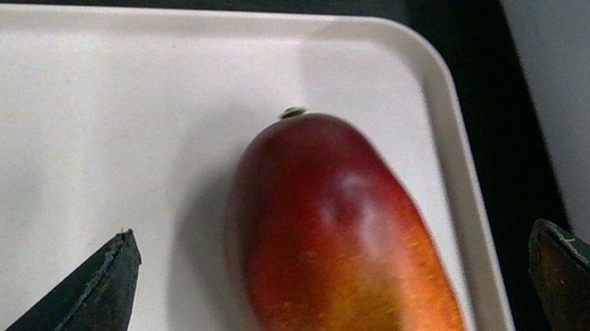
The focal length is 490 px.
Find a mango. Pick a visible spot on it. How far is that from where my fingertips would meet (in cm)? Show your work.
Where the fingertips would meet: at (332, 237), depth ≈ 10.0 cm
Mango: at (343, 263), depth ≈ 12.6 cm
Ahead = object depth − fingertip depth = 12.6 − 10.0 = 2.6 cm
Right of the fingertips ≈ 0.5 cm
Down from the fingertips ≈ 1.3 cm
Total distance = √(ahead² + right² + down²) = √(2.6² + 0.5² + 1.3²) = 2.9 cm
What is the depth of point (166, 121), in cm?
19.2
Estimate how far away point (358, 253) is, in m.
0.127
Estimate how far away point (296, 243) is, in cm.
12.9
